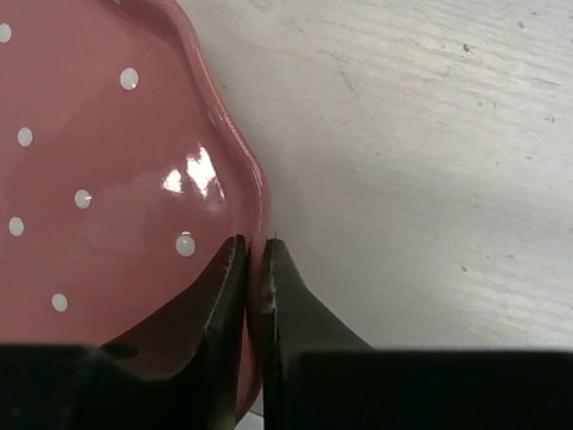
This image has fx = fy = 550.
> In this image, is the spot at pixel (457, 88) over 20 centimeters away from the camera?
No.
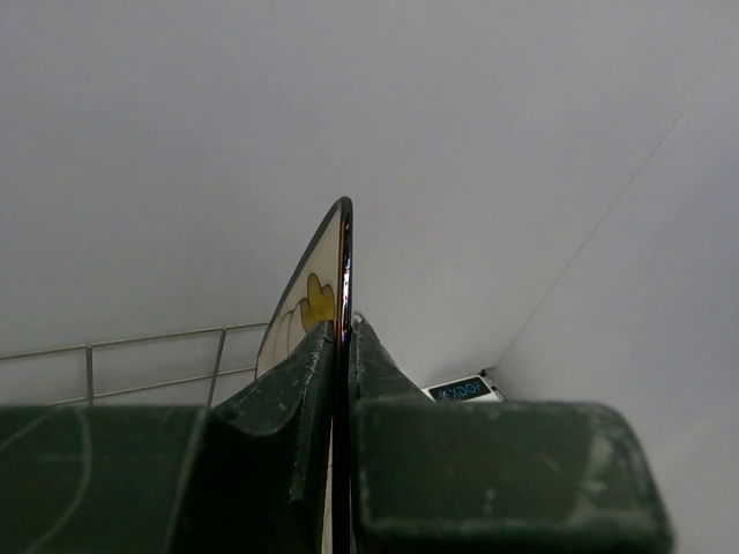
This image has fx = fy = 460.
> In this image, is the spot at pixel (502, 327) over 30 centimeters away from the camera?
Yes.
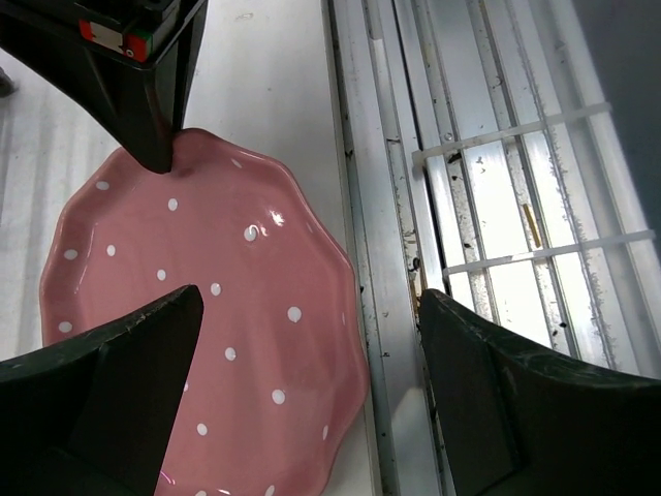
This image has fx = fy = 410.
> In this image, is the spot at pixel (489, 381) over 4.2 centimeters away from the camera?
Yes.
